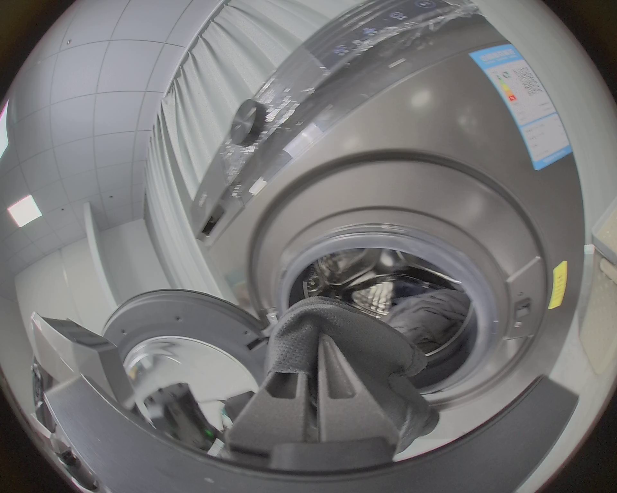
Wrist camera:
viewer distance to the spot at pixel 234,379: 0.252 m.
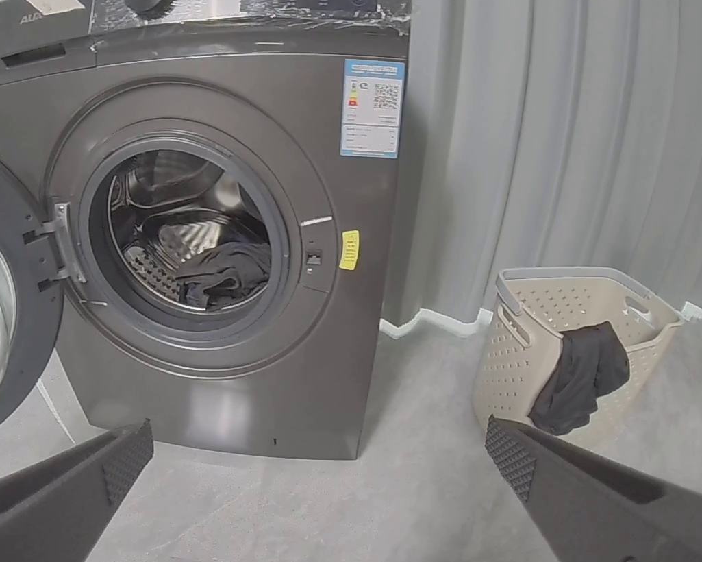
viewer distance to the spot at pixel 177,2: 0.295 m.
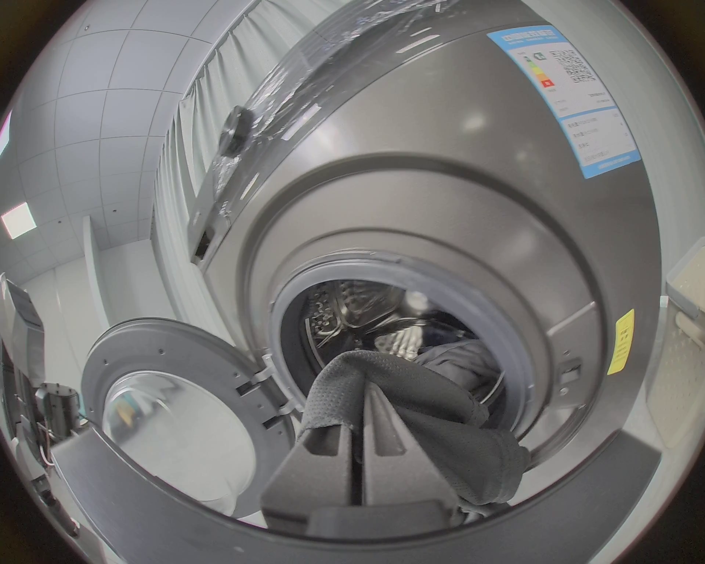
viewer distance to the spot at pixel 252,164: 0.162 m.
